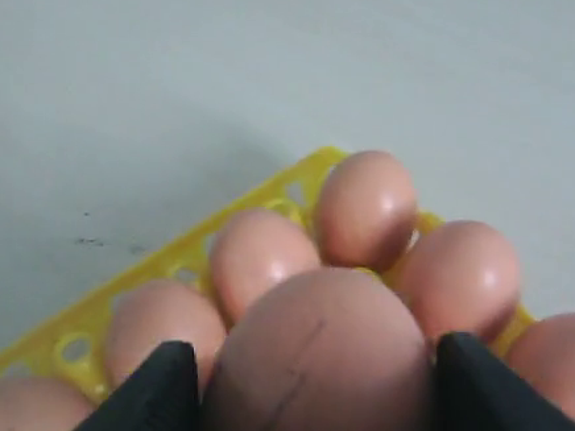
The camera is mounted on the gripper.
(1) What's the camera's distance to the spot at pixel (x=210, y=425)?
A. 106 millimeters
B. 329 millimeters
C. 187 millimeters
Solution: A. 106 millimeters
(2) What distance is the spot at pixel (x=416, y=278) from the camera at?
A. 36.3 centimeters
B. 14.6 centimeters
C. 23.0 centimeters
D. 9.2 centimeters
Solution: C. 23.0 centimeters
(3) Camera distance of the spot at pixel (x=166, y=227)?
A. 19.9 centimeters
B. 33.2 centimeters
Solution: B. 33.2 centimeters
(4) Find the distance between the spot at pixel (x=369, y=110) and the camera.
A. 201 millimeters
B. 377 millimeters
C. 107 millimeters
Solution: B. 377 millimeters
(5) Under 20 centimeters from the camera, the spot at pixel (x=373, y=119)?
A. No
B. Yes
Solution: A. No
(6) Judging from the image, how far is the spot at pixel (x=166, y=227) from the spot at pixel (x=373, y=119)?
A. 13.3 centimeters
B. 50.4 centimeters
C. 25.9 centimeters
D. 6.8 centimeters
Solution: A. 13.3 centimeters
